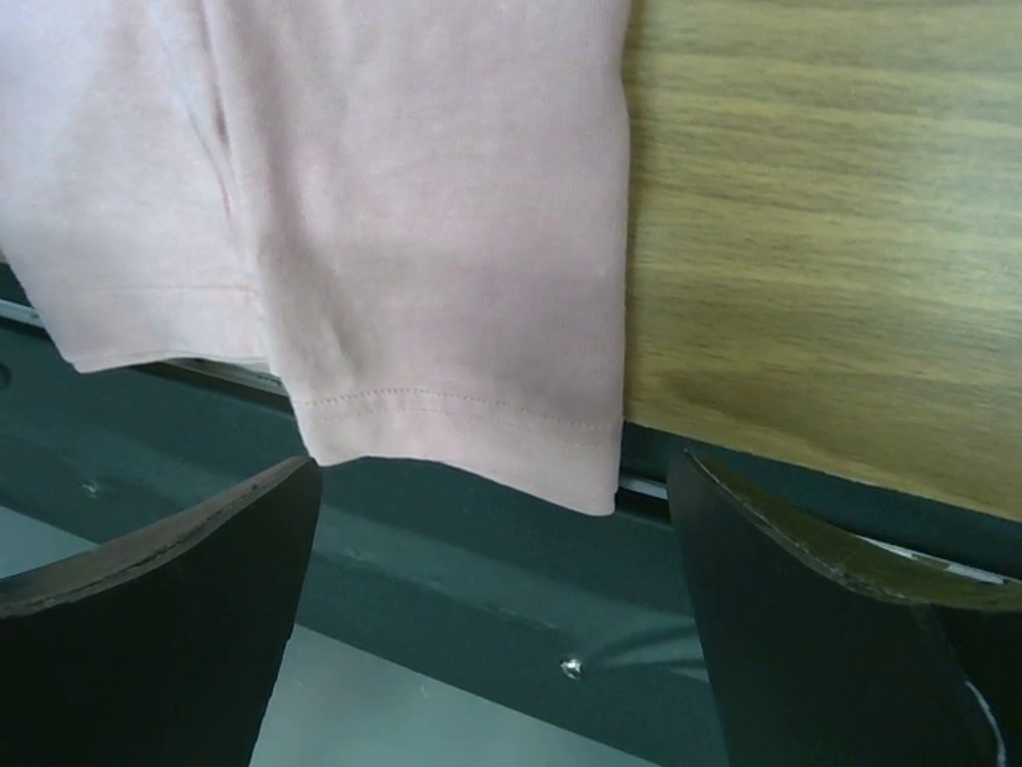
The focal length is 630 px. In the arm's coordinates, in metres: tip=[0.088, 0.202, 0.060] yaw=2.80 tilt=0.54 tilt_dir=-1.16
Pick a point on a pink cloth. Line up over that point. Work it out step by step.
Pink cloth: at (360, 195)
Spot straight below the gripper: (542, 400)
Offset right in the picture ~ -0.053 m
Offset up in the picture ~ 0.052 m
Picture right, in the arm's axes = (cos(yaw), sin(yaw)) = (cos(2.80), sin(2.80)) = (-0.942, 0.335)
Picture up, in the arm's axes = (-sin(yaw), cos(yaw)) = (-0.335, -0.942)
Move = offset right * picture right + offset up * picture up = -0.053 * (-0.942, 0.335) + 0.052 * (-0.335, -0.942) = (0.033, -0.067) m
Target = tip + move = (0.088, 0.202) + (0.033, -0.067) = (0.121, 0.135) m
Length of the move = sqrt(0.033**2 + (-0.067)**2) = 0.075 m
Lined up before moving (within 0.02 m)? 0.075 >= 0.02, so no
